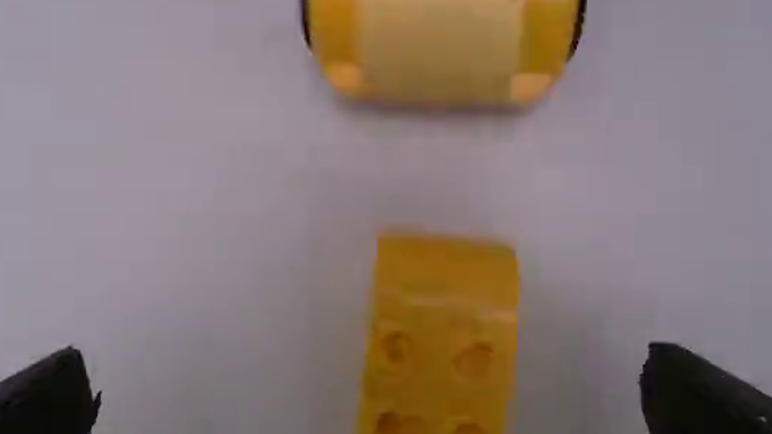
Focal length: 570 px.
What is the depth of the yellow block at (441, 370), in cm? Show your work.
True size ≈ 3.1 cm
Edge pixels: (364, 362), (515, 379)
Size in pixels = √((515 - 364)² + (379 - 362)²) = 152 px
Distance = focal length × true size / size in pixels = 570 × 3.1 / 152 = 11.6 cm
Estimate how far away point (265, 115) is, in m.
0.152
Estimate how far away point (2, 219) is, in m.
0.156
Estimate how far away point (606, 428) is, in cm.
13.6
